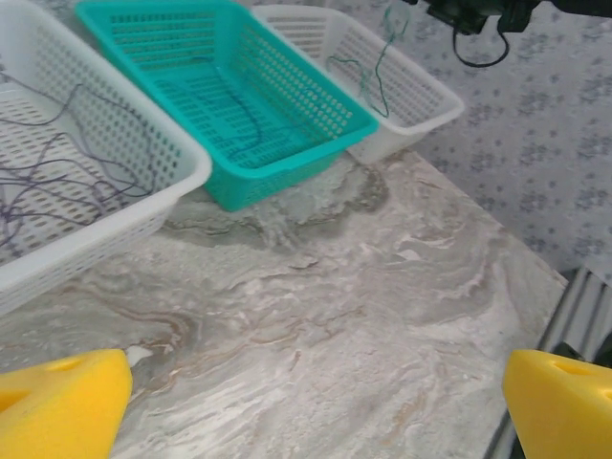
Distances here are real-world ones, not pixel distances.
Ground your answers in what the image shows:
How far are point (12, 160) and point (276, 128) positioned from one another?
1.141 feet

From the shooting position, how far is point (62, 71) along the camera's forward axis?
0.426 meters

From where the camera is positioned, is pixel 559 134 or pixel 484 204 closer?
pixel 559 134

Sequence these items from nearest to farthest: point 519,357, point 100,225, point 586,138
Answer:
point 519,357 < point 100,225 < point 586,138

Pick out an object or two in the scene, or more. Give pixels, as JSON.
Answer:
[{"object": "single green cable", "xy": [378, 57]}]

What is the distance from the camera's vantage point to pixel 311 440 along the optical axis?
1.106 feet

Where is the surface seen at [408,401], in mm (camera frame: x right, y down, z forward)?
(103, 179, 391)

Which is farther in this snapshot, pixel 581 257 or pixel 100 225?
pixel 581 257

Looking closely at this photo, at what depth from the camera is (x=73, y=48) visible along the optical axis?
1.330 feet

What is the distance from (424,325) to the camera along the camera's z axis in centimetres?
46.0

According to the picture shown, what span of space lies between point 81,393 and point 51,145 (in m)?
0.460

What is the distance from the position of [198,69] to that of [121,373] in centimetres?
63.4

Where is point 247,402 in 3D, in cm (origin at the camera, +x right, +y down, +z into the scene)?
(-5.8, 15.6, 33.9)

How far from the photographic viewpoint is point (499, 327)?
19.67 inches

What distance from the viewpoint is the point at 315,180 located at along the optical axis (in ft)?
1.845

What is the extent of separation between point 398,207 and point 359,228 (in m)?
0.097

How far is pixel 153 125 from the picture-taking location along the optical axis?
379 millimetres

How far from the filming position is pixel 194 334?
0.362 metres
